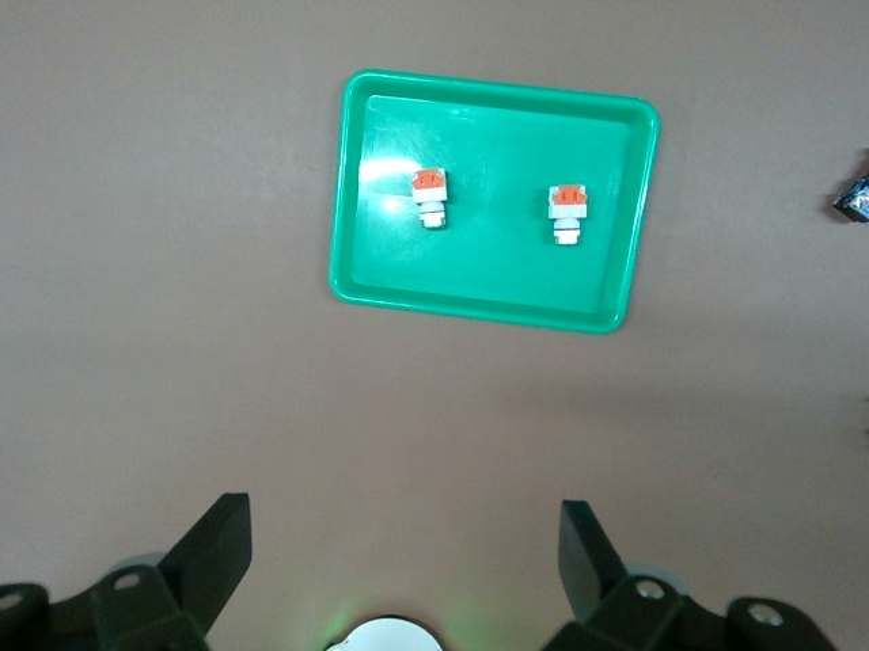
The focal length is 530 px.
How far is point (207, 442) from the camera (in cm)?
67.6
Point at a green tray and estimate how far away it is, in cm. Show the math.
Location: (505, 141)
Edge pixels: (336, 185), (641, 219)
Apparent size = sqrt((641 - 336)^2 + (219 - 185)^2) = 307 px
Real size ≈ 33.7 cm
Depth = focal length * real size / apparent size = 530 * 33.7 / 307 = 58.2 cm
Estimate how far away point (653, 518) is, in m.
0.659
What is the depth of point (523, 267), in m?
0.610
